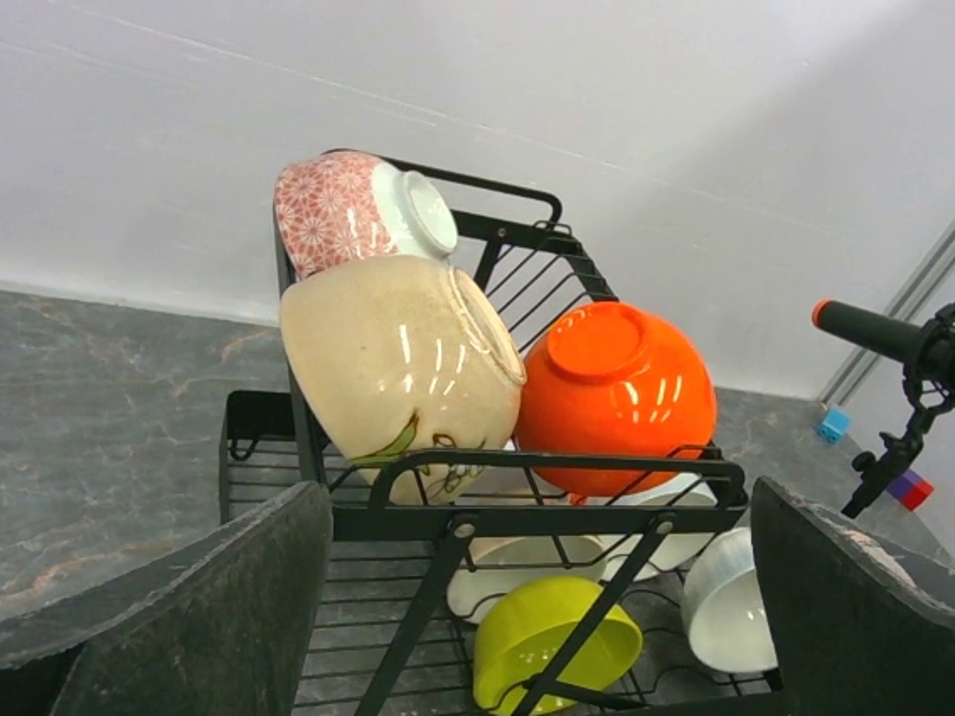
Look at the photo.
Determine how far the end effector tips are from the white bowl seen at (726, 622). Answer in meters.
approximately 0.424 m
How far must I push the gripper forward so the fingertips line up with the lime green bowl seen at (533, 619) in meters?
approximately 0.097 m
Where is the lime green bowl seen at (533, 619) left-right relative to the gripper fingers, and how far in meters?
left by 0.005 m
